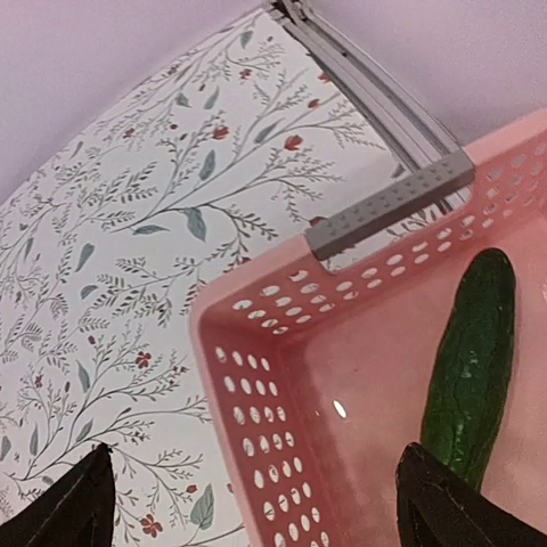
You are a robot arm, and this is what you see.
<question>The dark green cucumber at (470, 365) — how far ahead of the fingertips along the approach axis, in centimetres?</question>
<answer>Approximately 5.3 centimetres.</answer>
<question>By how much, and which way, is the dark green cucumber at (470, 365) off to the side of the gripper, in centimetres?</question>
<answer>Right by 9.5 centimetres.</answer>
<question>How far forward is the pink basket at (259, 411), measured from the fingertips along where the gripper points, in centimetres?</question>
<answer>Approximately 7.1 centimetres.</answer>
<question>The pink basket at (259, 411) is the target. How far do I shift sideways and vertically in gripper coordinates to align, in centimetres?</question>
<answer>Right by 0.4 centimetres / down by 5.1 centimetres.</answer>
